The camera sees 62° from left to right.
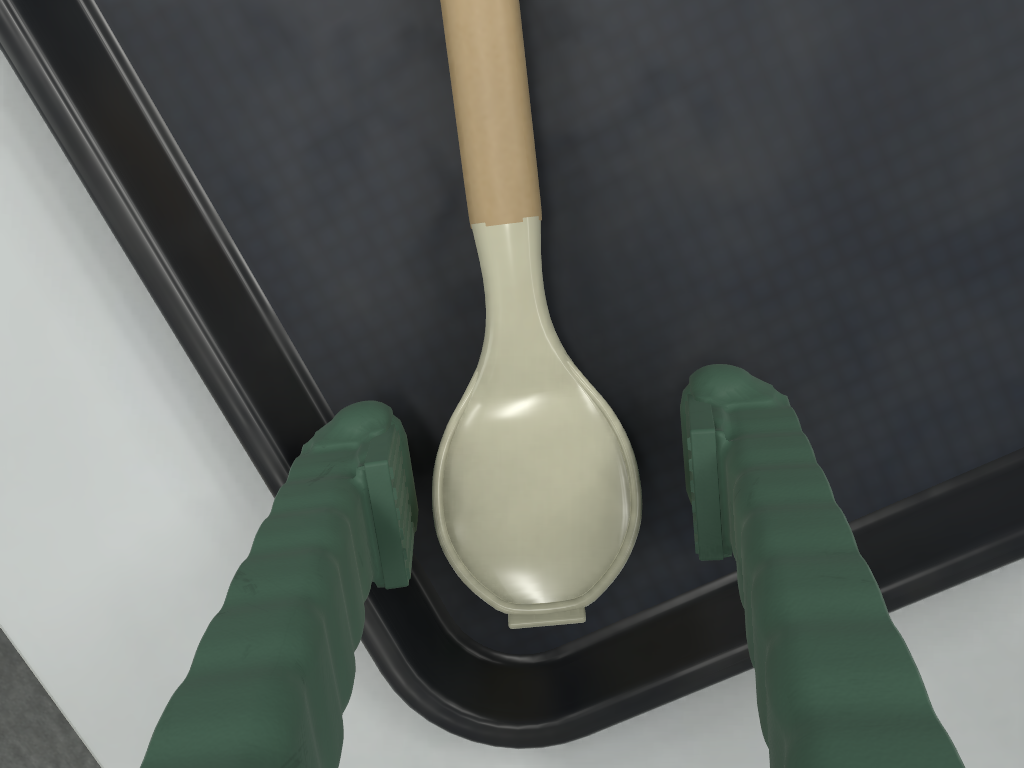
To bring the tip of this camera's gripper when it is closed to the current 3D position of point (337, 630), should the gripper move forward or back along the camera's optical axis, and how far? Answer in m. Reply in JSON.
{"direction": "back", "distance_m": 0.082}

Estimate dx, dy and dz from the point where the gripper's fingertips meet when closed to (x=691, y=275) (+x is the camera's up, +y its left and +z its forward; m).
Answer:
(0.051, -0.041, 0.008)

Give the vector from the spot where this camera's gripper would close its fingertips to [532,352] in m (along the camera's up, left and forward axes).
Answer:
(0.029, 0.004, -0.012)

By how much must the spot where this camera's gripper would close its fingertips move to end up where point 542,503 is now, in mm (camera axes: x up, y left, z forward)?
(-10, 2, -15)

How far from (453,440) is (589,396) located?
0.038 m

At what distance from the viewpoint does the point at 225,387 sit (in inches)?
9.26

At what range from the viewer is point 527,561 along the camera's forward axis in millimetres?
213

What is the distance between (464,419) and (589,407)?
3.3 cm

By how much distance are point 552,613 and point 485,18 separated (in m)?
0.144

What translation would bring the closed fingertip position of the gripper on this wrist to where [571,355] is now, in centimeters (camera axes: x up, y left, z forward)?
(2.9, -0.8, 1.6)

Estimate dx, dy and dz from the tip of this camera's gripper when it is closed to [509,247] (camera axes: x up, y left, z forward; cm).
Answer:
(5.5, 1.0, -1.8)

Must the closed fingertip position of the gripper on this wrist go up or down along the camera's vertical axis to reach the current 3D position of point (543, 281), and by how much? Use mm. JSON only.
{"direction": "up", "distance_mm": 50}

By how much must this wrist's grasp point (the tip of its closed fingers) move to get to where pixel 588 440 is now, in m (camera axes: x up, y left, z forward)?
(0.006, -0.011, -0.011)

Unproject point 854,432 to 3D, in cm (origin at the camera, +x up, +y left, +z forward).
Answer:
(-1.4, -10.0, 25.0)

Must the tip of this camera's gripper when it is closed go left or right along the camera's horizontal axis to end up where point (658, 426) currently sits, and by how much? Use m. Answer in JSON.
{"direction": "right", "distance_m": 0.034}

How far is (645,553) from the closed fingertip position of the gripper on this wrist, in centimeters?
5.4

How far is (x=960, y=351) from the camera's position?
24.3 cm

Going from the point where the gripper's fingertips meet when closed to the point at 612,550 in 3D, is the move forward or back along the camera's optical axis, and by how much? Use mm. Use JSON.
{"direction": "back", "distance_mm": 20}

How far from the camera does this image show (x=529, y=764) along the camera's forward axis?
287 millimetres

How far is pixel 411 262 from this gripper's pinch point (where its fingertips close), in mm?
68
